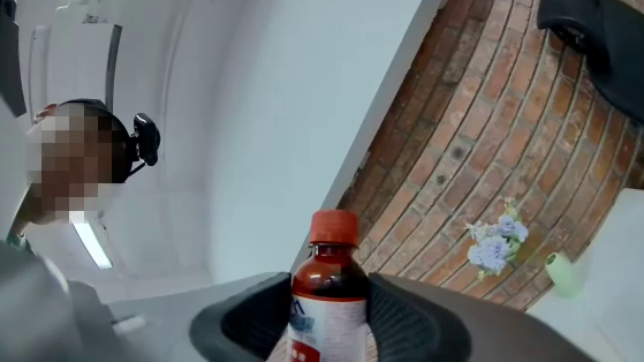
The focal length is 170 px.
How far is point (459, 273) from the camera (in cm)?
41.1
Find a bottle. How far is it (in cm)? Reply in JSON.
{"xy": [328, 316], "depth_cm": 7.7}
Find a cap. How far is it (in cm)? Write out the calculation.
Location: (333, 228)
Edges: (311, 225), (357, 229)
Size in the image = sqrt((357 - 311)**2 + (229 - 225)**2) = 46 px
Physical size ~ 2.6 cm
Depth = focal length * physical size / size in the image = 170 * 2.6 / 46 = 9.6 cm
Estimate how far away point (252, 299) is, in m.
0.06
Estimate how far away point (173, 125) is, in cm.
135.6
